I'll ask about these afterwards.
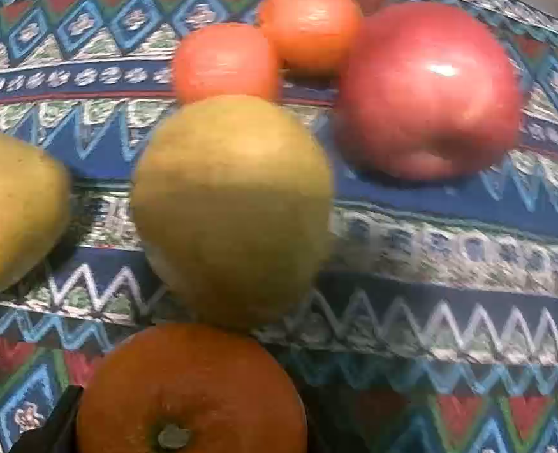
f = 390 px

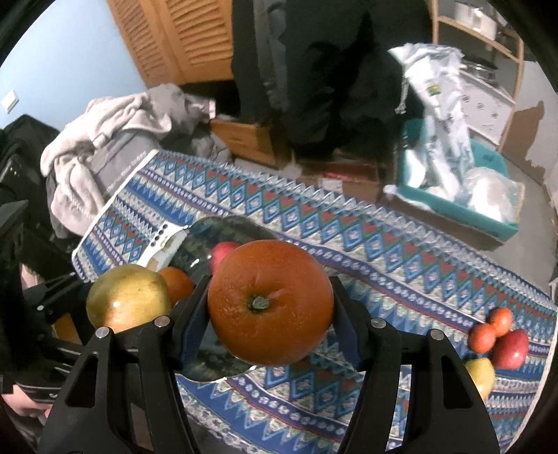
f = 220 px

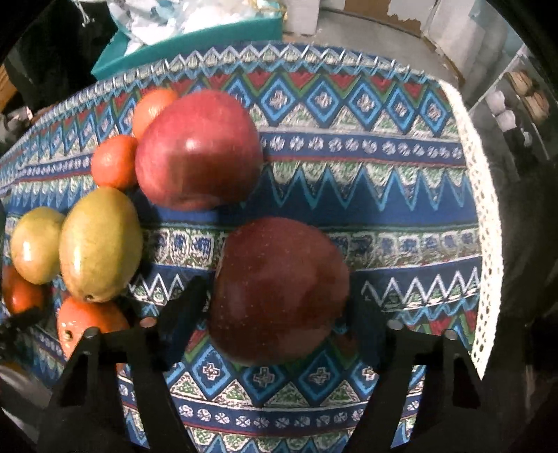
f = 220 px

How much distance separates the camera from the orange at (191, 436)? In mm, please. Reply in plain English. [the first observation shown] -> 69 mm from the camera.
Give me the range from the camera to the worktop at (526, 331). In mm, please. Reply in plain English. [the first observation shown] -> Looks like 141 mm.
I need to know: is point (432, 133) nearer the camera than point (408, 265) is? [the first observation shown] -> Yes
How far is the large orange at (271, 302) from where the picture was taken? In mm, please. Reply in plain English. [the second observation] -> Close to 77 mm.
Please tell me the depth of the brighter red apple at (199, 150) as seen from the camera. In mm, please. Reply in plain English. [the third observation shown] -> Depth: 84 mm.
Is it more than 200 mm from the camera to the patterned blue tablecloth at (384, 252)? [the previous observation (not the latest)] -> Yes
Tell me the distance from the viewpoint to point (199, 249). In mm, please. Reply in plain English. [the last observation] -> Depth: 142 mm.
